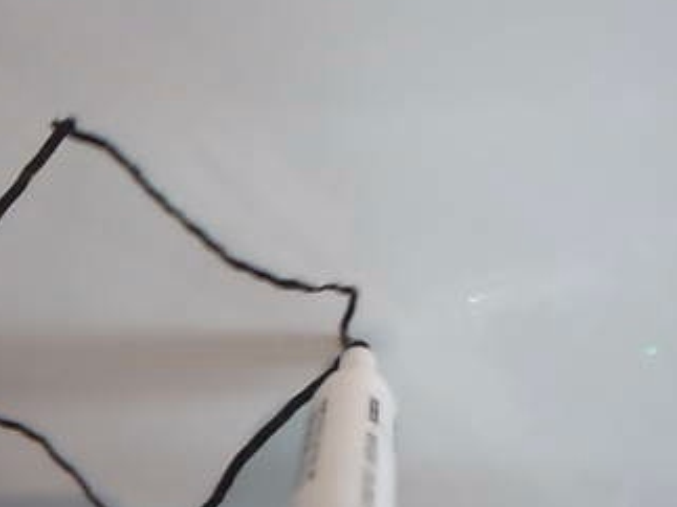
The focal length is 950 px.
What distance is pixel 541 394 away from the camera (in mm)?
186

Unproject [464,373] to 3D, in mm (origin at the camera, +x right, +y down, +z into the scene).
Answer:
(25, 24, 191)

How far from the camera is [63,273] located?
0.216 meters

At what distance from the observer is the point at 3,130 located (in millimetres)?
224

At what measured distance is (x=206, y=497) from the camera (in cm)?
21.6

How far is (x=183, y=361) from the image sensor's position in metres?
0.209

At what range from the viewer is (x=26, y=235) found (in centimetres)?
21.8

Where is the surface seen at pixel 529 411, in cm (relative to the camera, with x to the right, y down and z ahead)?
(3.8, 3.1, 18.6)

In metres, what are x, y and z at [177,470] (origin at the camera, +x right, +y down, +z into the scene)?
(-0.036, 0.048, 0.216)

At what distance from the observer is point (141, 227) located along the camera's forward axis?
0.207m

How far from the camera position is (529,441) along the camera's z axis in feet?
0.610

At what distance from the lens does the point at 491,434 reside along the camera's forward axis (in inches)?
7.41
